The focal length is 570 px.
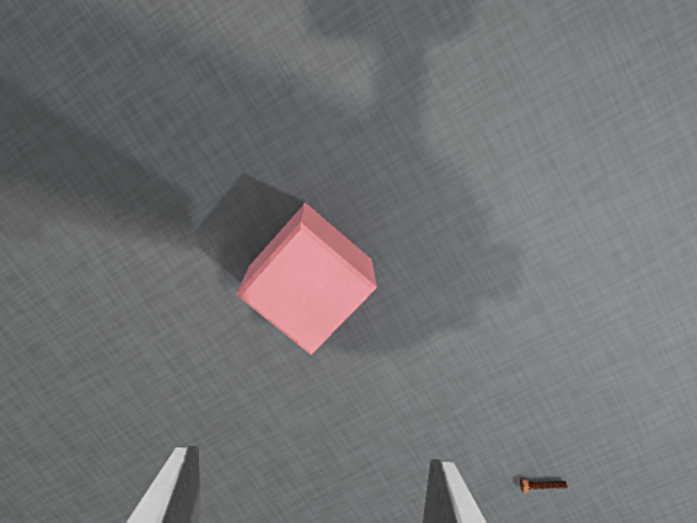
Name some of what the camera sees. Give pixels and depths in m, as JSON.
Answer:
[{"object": "bolt", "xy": [542, 485], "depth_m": 0.227}, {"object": "cube", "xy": [308, 279], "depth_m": 0.170}]

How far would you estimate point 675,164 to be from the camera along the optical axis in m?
0.193

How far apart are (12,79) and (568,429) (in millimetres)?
233

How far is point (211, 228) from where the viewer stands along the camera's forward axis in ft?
0.643

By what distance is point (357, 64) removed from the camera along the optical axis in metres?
0.181

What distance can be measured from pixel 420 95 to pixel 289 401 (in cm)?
12.1

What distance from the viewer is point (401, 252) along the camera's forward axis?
20.0cm

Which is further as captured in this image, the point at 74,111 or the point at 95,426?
the point at 95,426

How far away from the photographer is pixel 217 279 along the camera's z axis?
0.662ft

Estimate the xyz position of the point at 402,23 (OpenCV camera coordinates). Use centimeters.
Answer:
(1.7, -7.3, 17.8)

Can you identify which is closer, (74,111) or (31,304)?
(74,111)

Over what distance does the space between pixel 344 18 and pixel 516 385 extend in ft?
0.467

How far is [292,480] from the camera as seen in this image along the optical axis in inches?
8.99

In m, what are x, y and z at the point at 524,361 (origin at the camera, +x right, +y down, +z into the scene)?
(0.064, 0.036, 0.214)

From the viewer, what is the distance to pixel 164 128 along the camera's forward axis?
0.185 meters

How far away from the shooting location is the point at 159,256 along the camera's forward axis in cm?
19.9

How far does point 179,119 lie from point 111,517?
168mm
